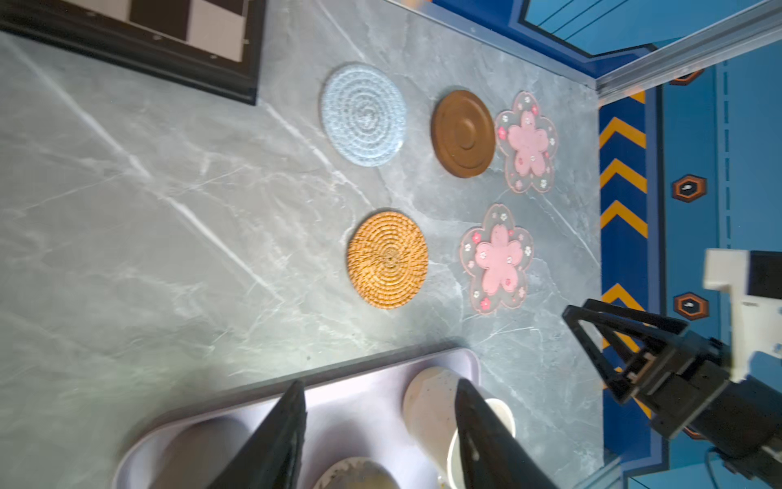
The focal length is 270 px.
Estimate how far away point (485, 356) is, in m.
0.403
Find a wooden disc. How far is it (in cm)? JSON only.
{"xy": [462, 124], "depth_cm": 37.6}
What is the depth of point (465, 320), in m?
0.385
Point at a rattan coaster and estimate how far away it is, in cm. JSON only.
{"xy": [387, 250], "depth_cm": 32.4}
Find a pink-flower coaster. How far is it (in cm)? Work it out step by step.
Location: (495, 247)
Endpoints: (487, 211), (509, 307)
Span in pixels = √((509 − 487)² + (307 − 211)²) = 98 px
Real span ≈ 14.4 cm
Distance = focal length × real span ÷ span in pixels = 270 × 14.4 ÷ 98 = 39.7 cm
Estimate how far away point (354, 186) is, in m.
0.311
